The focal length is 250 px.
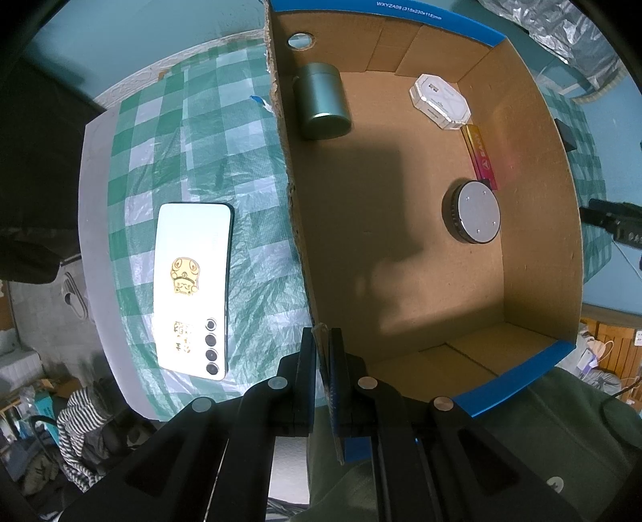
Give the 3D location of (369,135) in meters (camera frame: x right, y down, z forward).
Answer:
(0.047, -0.126, 0.201)

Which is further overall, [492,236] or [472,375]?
[492,236]

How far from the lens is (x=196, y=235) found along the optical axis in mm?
193

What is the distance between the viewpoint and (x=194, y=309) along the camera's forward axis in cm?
19.6

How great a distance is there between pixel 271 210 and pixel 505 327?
0.269m

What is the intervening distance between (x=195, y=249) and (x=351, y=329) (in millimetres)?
153

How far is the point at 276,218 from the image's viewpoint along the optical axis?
0.660 feet

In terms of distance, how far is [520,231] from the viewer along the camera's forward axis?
18.7cm

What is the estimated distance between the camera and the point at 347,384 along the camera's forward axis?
79 mm

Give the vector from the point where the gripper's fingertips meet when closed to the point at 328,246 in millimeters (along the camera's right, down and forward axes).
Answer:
(8, -55, 74)

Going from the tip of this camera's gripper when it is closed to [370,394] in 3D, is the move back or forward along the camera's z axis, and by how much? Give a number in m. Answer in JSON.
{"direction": "back", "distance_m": 0.059}

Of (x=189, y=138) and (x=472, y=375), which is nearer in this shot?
(x=472, y=375)

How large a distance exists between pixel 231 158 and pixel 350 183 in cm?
10.9

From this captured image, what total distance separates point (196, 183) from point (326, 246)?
13.2cm

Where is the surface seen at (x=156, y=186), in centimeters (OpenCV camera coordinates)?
(-15.7, -8.1, 18.9)

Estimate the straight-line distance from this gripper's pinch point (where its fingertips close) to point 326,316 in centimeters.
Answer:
7.7

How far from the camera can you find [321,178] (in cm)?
20.0

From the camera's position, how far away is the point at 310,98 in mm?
156

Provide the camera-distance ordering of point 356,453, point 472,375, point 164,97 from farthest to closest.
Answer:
point 164,97
point 472,375
point 356,453

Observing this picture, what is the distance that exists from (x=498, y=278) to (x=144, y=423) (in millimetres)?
471

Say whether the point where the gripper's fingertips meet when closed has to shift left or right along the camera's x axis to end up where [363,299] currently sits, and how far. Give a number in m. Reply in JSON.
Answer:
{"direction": "right", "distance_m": 0.038}

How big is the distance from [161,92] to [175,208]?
15.3 centimetres

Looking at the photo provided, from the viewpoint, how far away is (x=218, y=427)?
0.062 metres

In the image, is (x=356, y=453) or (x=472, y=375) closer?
(x=356, y=453)

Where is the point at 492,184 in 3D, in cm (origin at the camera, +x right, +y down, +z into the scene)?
(18.7, -9.3, 20.4)

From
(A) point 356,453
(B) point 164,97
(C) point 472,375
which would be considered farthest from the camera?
(B) point 164,97

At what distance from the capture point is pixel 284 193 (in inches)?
7.88
